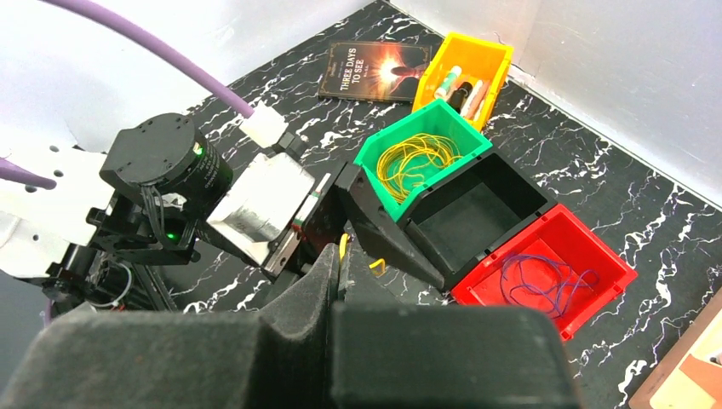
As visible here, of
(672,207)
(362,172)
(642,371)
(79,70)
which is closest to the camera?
(362,172)

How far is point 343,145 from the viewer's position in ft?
2.15

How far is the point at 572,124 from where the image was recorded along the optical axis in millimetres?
643

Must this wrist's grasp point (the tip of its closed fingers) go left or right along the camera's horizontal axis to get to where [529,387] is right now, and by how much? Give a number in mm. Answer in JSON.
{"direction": "right", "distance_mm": 21}

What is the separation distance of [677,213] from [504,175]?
0.27 meters

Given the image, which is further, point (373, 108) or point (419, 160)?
point (373, 108)

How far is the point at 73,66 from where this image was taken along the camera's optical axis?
1.968 feet

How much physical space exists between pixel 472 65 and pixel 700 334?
1.724 feet

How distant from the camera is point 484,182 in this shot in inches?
23.07

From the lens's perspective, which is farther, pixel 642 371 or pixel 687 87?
pixel 687 87

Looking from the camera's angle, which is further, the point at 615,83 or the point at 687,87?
the point at 615,83

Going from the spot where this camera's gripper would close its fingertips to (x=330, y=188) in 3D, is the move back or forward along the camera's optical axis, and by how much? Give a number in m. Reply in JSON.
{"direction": "forward", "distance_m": 0.099}

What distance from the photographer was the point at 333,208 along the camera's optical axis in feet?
0.85

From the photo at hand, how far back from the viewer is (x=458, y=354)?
0.102ft

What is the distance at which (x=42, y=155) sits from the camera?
0.26 meters

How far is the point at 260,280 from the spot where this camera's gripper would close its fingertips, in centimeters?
42.5

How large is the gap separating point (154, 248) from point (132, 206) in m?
0.04

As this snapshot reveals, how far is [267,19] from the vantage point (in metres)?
0.76

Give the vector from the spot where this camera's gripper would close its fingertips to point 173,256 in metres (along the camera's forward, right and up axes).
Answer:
(0.148, -0.145, -0.022)

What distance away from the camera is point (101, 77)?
0.64 metres

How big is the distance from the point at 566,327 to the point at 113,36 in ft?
2.59

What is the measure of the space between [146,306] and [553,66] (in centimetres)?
77.3

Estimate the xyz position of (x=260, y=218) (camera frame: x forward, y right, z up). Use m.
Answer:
(0.204, -0.056, -0.006)

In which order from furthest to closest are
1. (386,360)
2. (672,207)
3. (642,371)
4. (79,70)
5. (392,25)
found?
(392,25) > (79,70) > (672,207) > (642,371) > (386,360)

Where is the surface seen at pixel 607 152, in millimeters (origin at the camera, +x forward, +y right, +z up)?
(610, 410, 94)

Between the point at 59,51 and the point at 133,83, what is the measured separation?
116 mm

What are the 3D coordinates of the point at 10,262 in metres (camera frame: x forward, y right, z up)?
(0.357, -0.343, -0.053)
